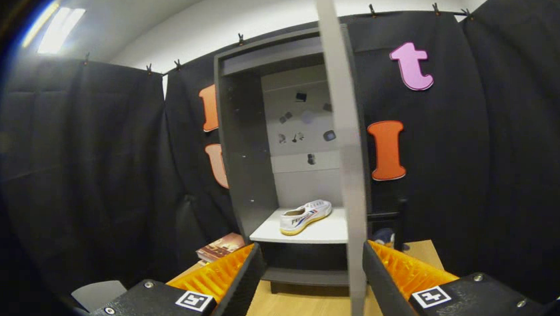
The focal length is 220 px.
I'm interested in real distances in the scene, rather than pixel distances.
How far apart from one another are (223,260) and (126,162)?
3.730 feet

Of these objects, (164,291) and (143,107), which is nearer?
(164,291)

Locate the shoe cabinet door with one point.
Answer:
[341,127]

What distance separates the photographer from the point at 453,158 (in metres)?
0.665

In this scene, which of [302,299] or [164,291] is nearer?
[164,291]

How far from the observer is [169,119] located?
46.60 inches

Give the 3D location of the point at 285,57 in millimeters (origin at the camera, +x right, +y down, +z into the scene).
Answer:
(4, -295, 509)

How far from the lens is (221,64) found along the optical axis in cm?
55.1

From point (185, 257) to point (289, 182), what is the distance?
34.60 inches

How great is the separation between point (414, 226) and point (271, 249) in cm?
60.2

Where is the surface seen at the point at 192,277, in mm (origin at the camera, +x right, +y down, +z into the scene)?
(-51, 73, 95)

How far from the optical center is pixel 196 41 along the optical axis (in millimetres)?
1184

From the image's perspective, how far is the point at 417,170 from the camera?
732mm

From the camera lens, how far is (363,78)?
0.759m

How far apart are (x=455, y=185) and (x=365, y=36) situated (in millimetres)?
812

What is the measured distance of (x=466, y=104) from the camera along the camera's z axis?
0.612 m

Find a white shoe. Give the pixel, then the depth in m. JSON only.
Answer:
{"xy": [305, 216], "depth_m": 0.598}

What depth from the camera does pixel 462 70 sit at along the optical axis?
0.592 meters

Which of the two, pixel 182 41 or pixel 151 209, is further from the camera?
pixel 182 41
